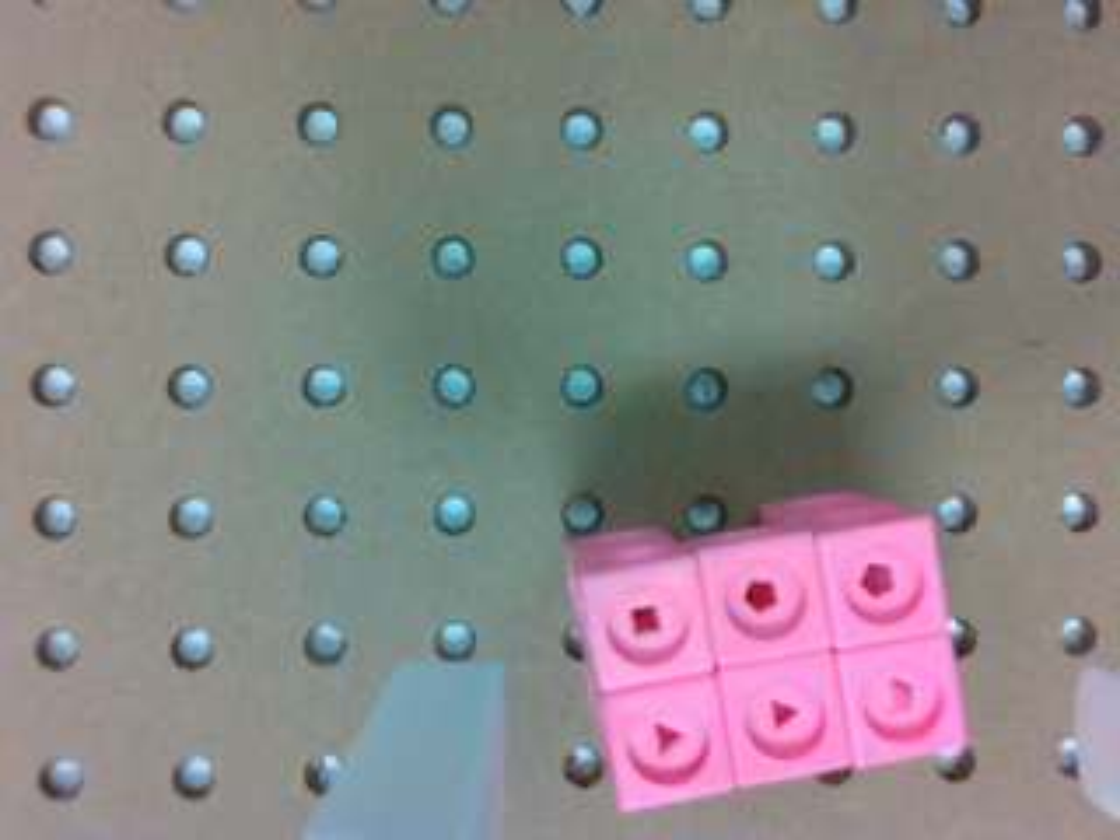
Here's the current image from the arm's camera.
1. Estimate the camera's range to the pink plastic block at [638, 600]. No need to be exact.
7 inches
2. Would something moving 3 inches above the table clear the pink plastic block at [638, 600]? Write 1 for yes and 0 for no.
1
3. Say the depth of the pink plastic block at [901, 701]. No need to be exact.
7 inches
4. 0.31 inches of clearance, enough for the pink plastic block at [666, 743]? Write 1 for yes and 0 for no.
0
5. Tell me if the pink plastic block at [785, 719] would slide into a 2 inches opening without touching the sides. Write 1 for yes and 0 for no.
1
